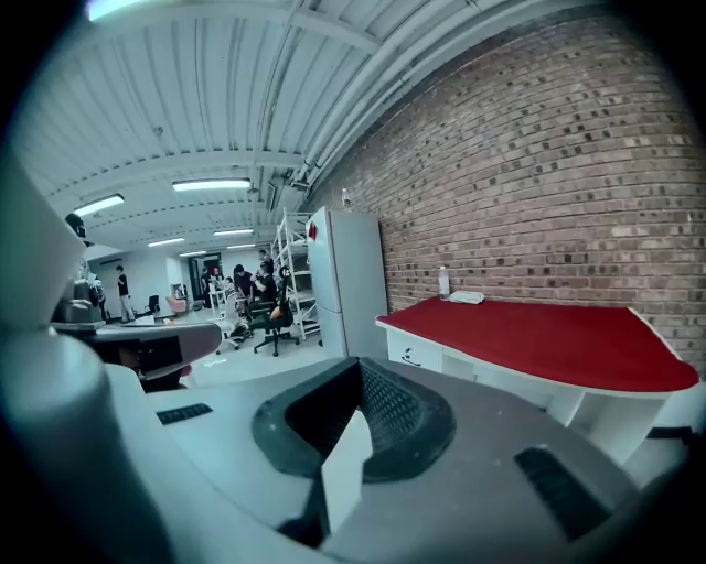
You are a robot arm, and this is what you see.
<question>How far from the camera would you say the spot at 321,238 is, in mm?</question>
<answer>1320</answer>
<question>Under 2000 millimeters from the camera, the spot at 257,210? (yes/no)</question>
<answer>No.</answer>
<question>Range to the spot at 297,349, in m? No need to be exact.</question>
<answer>2.05</answer>
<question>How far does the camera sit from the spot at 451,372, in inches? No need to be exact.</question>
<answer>24</answer>
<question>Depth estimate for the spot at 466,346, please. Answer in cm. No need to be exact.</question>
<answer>47</answer>
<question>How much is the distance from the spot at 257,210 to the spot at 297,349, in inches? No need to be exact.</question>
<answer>129</answer>
